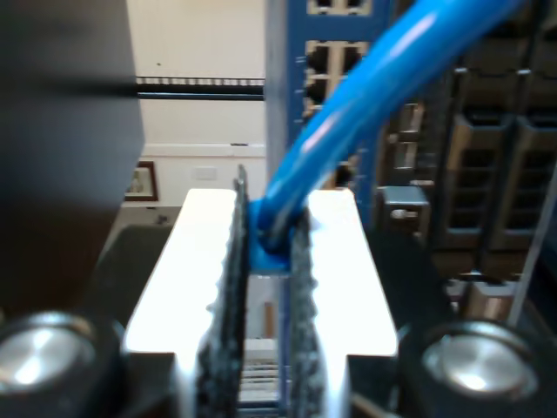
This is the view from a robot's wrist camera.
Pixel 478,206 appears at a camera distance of 0.263 m.
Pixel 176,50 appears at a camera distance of 2.348 m.
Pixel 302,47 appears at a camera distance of 0.236 m.
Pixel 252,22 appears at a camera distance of 2.322 m.
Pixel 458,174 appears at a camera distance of 0.255 m.
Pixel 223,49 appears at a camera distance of 2.356 m.
